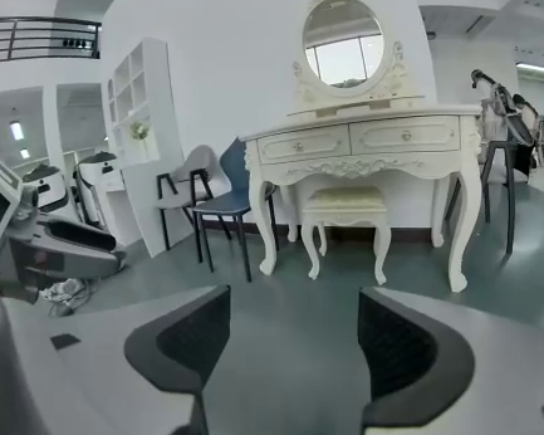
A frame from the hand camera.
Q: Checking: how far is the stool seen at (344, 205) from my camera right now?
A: 69.1 cm.
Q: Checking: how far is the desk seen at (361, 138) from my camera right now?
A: 56.3 cm.
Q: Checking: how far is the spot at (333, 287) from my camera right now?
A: 82.1 cm.
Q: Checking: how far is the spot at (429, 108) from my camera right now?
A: 39.4 cm.
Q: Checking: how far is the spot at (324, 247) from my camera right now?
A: 105.1 cm.
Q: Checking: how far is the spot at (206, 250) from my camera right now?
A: 109.3 cm.
